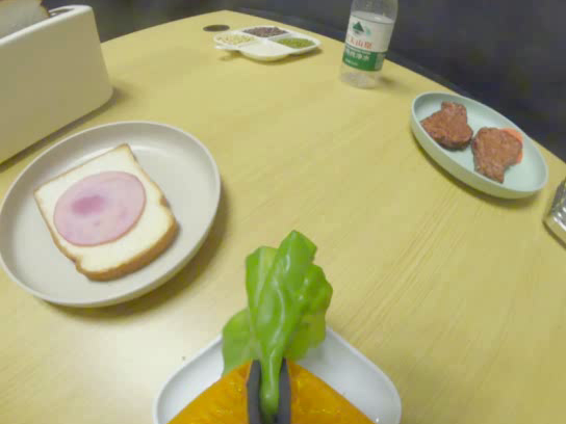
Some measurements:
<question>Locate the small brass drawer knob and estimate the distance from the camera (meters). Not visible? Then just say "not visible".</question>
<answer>not visible</answer>
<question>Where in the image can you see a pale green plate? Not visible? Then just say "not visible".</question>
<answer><525, 176></answer>
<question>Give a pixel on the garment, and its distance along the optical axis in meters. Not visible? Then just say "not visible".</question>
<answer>not visible</answer>
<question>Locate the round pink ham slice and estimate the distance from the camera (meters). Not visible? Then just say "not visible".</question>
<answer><100, 207>, 0.249 meters</answer>
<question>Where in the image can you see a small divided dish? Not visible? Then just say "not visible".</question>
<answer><266, 43></answer>
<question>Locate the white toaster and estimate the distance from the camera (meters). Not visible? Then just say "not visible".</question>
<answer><18, 88>, 0.257 meters</answer>
